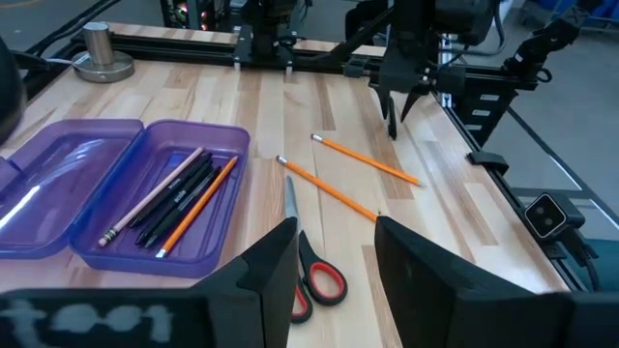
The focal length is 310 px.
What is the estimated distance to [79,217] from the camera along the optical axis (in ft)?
0.991

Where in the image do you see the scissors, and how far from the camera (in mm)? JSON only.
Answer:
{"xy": [314, 275], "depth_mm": 323}

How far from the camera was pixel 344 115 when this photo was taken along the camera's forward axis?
0.566 m

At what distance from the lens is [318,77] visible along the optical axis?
2.192 feet

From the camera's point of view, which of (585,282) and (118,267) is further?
(585,282)

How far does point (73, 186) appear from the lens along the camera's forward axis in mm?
374

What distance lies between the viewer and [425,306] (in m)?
0.072

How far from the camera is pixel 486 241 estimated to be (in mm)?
388

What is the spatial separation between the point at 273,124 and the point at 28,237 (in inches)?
13.31

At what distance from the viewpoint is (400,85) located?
443mm

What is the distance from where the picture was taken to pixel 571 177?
1.980m

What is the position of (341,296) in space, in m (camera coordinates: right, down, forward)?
(0.030, 0.116, 0.304)

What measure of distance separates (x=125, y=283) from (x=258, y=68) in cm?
49.8

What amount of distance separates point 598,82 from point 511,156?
2.182 m

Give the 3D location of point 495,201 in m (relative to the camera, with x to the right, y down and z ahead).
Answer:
(0.263, 0.035, 0.445)

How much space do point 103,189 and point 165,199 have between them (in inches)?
2.51

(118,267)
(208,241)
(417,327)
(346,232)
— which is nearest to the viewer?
(417,327)
